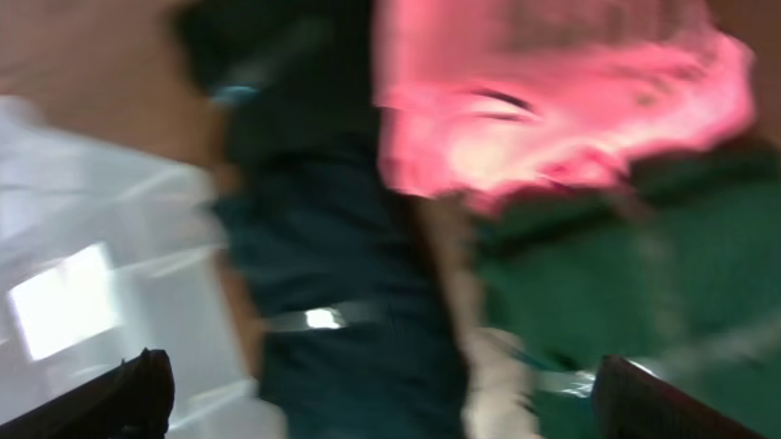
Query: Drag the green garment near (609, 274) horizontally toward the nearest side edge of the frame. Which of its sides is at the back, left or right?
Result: Left
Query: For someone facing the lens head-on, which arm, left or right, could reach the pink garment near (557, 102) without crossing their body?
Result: Left
